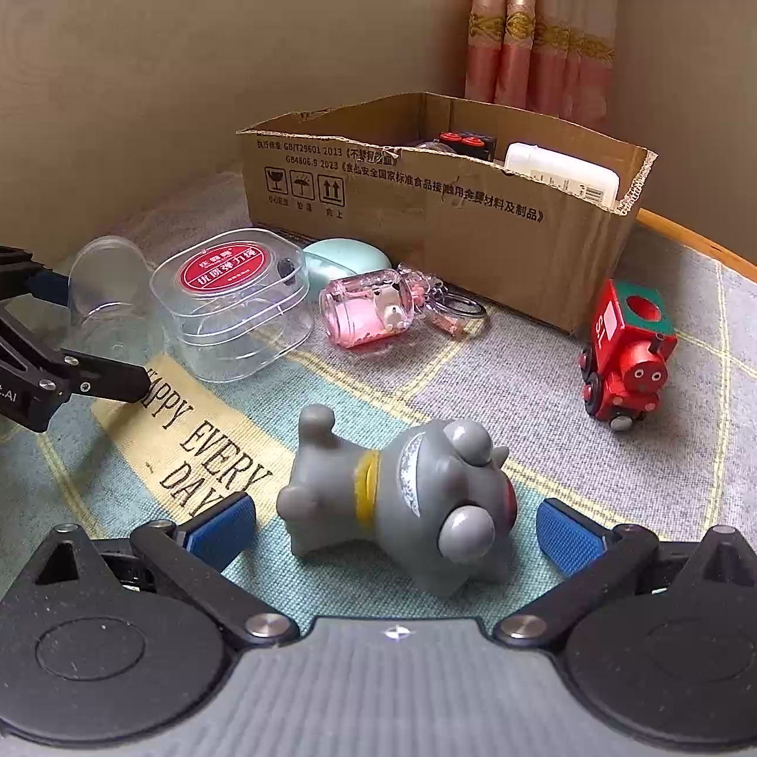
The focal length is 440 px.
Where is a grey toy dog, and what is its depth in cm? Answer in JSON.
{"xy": [432, 498], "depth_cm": 10.8}
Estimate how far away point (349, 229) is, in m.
0.255
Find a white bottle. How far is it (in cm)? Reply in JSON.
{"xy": [584, 180], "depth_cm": 25.7}
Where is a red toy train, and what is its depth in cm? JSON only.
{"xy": [623, 361], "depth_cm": 16.1}
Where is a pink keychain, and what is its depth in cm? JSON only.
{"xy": [374, 306], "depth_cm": 19.9}
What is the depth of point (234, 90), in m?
0.357
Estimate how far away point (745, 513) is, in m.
0.148
